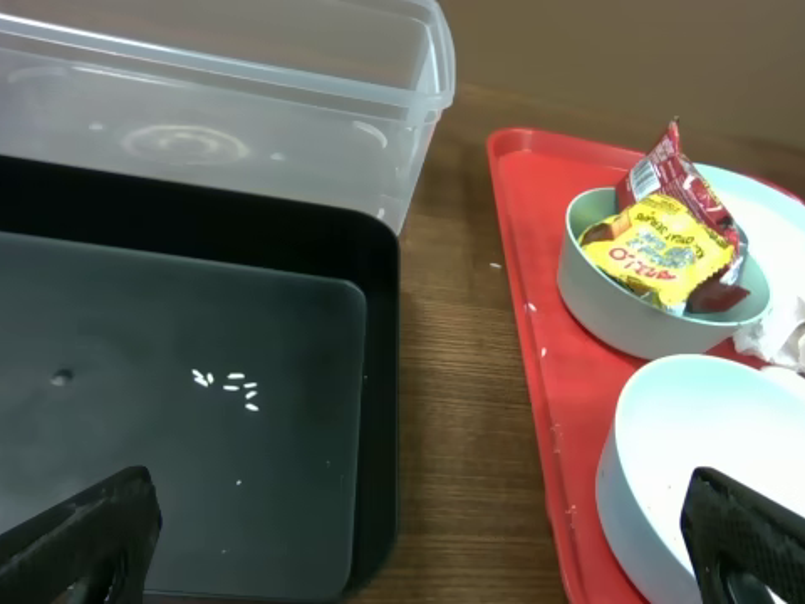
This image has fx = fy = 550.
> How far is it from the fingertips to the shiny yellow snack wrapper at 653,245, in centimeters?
23.0 centimeters
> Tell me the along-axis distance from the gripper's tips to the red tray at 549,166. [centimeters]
38.0 centimeters
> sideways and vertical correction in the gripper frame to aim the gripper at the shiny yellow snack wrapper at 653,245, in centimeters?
11.8 centimeters right, 2.5 centimeters down
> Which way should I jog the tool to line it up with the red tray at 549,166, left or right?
Right
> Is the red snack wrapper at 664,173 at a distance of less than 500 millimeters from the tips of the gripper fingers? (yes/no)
Yes
